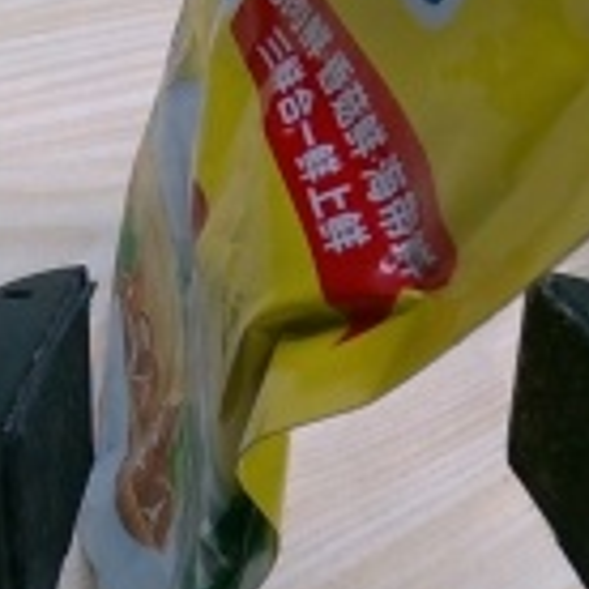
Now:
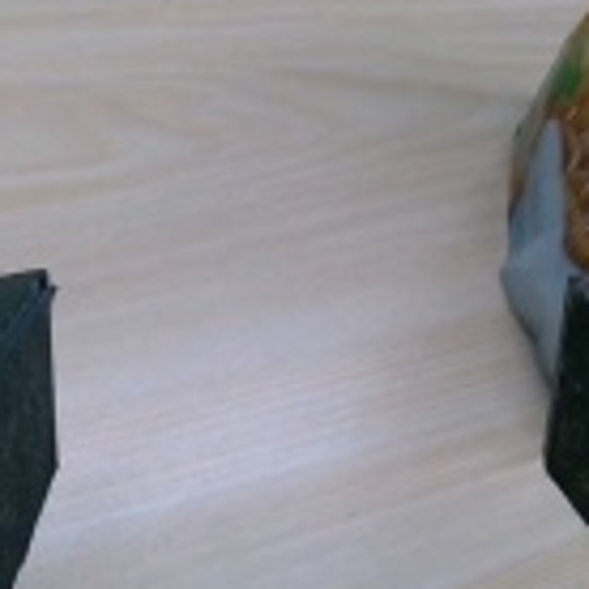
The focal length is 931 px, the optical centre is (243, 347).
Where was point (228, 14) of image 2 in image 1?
out of view
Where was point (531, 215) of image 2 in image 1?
[107, 419]
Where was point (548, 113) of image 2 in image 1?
[116, 281]
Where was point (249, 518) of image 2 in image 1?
out of view
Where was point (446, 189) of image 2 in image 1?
hidden
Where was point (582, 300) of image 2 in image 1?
on the gripper
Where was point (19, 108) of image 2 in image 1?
out of view
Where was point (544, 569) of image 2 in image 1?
out of view
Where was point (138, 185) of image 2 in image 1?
out of view
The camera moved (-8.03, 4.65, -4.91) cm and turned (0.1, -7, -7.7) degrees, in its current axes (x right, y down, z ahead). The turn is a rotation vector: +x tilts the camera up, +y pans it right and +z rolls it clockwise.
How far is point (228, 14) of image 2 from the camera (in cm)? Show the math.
Match in image 1: out of view, so can't triangulate
Depth by eye ≈ 28.0 cm
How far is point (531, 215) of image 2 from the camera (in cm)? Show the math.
Match in image 1: (107, 419)
Lens distortion: small
Without the rotation = (107, 419) rotated by (-0.1, 7, 7.7) degrees = (213, 409)
Disparity in x = 213 − 531 = -318 px
Pixels from centre = 213 − 243 = -30 px
Depth = (focal length × move right − pixels from centre × move ahead) ÷ disparity = (931 × (-8.03) − (-30) × (-4.91)) ÷ (-318) = (-7475.93 − 147.3) ÷ (-318) = -7623.23 ÷ (-318) = 24.0 cm
